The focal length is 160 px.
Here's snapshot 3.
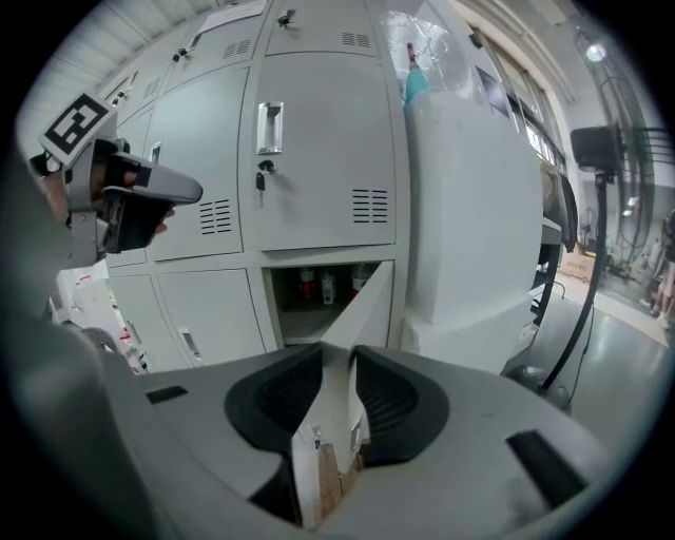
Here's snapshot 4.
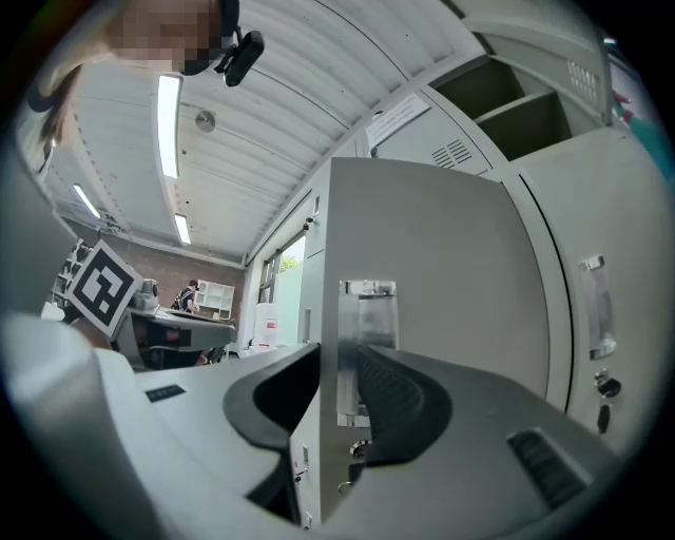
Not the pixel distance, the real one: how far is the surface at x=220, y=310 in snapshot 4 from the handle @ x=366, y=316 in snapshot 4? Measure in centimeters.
498.9 cm
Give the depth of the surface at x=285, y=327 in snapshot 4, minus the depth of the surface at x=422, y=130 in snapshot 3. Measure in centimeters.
218.9 cm
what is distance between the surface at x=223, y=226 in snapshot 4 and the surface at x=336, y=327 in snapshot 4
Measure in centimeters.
386.3 cm
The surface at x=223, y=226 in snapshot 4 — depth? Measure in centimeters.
293.6 cm
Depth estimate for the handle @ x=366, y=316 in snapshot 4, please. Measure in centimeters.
11.1 cm
